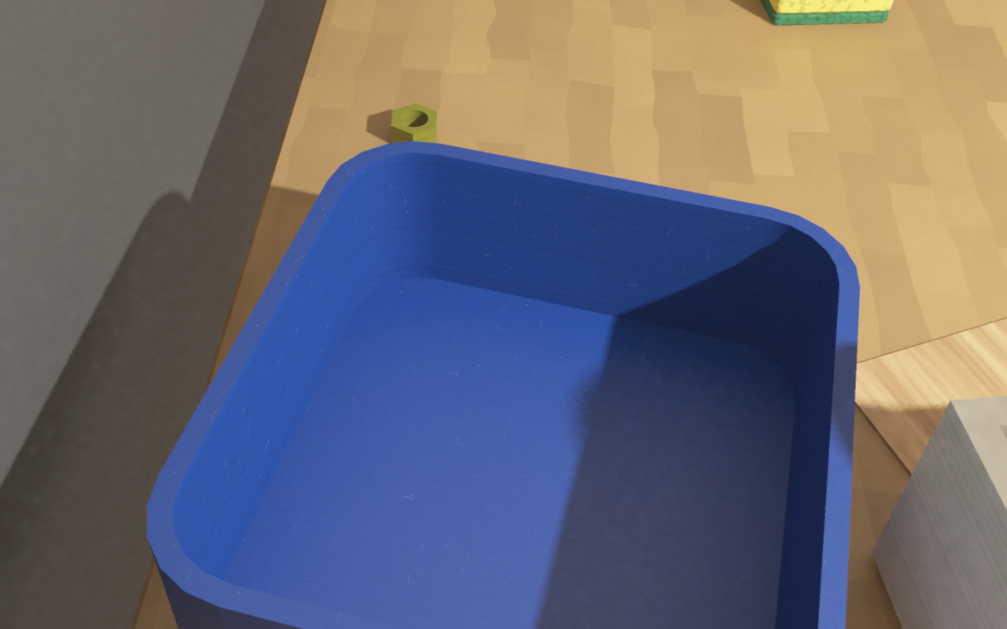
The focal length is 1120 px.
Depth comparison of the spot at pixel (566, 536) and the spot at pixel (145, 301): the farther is the spot at pixel (145, 301).
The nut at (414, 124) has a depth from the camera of 49.3 centimeters.
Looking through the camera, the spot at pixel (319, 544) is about 34.4 centimeters away.
